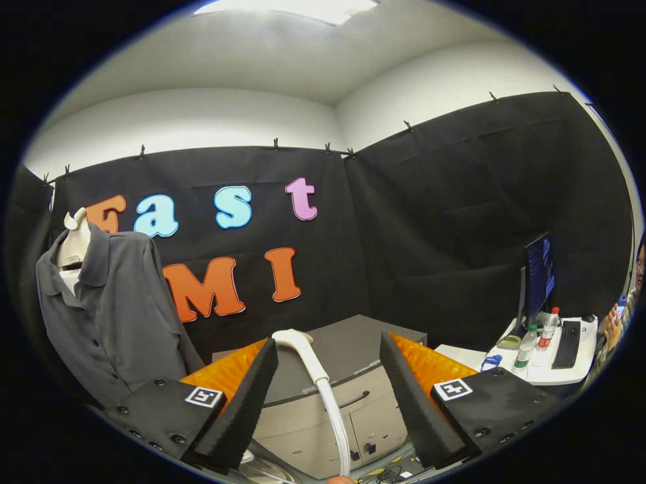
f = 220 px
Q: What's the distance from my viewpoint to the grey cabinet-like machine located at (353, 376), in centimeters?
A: The depth is 38.1 centimeters.
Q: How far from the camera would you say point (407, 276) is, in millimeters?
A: Close to 1248 millimeters.
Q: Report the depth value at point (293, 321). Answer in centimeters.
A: 117.6 centimeters.
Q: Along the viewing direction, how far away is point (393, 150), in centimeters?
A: 131.7 centimeters.
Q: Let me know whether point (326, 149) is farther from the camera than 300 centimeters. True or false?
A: False
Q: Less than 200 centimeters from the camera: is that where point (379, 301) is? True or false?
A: True
